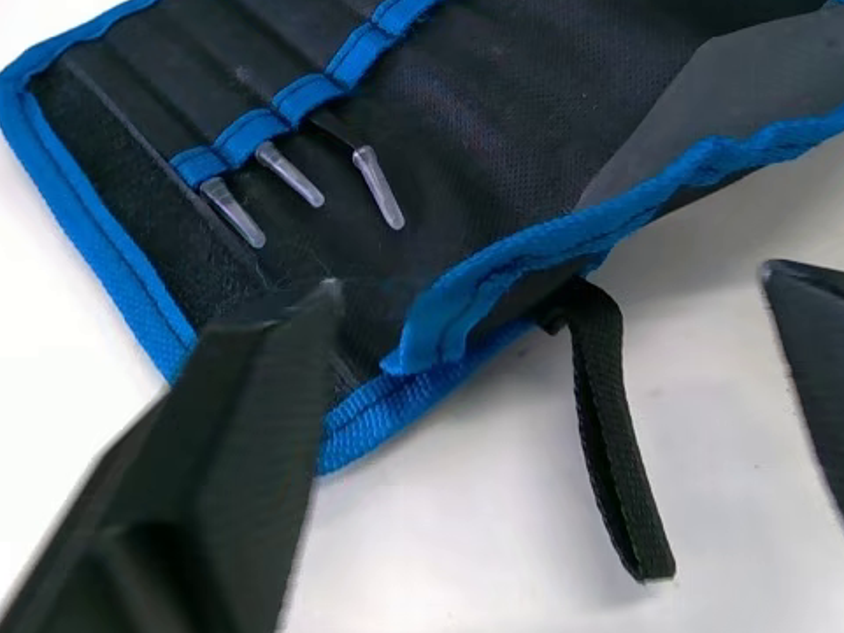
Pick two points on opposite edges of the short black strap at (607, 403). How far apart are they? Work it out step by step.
Real size ≈ 5.7 cm
Opposite edges: (572, 286), (660, 580)
Size in the image = √((660 − 572)² + (580 − 286)²) = 307 px
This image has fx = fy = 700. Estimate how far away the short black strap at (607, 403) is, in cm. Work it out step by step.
Depth = focal length × real size ÷ size in the image = 700 × 5.7 ÷ 307 = 13.0 cm
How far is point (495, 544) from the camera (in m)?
0.131
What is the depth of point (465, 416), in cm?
14.5
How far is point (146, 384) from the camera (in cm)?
15.6
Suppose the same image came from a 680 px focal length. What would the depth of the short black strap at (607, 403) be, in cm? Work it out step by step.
Depth = focal length × real size ÷ size in the image = 680 × 5.7 ÷ 307 = 12.6 cm
